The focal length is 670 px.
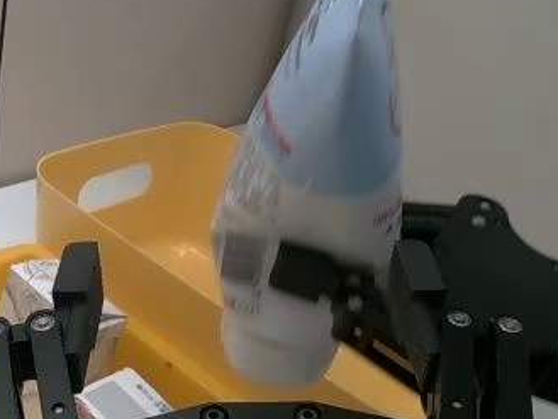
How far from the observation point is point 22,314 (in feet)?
1.118

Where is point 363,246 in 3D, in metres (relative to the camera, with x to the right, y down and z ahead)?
(0.024, 0.010, 0.194)

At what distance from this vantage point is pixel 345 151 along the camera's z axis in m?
0.166

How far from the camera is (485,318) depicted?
0.200 meters

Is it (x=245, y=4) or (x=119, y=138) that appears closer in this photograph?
(x=119, y=138)

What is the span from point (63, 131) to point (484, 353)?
51.9 centimetres

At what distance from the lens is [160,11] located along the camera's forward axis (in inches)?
24.01

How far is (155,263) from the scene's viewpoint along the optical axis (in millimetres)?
368

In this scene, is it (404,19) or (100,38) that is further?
(404,19)

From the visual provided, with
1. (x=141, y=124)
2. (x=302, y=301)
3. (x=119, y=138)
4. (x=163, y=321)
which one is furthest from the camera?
(x=141, y=124)

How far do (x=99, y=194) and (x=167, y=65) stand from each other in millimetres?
160

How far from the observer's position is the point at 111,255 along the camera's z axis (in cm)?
38.8

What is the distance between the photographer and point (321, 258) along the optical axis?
0.198 metres

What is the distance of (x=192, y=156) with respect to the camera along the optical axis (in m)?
0.541

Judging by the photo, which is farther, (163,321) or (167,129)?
(167,129)

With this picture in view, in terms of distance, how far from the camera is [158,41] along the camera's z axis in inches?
24.87

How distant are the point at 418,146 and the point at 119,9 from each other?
349 mm

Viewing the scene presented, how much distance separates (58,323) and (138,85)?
51.9 centimetres

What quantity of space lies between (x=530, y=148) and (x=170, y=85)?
1.196 ft

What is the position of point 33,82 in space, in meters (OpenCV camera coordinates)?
(-0.206, -0.107, 0.542)

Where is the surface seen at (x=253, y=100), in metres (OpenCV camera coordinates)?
(-0.032, -0.135, 0.828)

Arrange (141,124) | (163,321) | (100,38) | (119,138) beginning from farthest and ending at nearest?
(141,124) > (100,38) > (119,138) > (163,321)
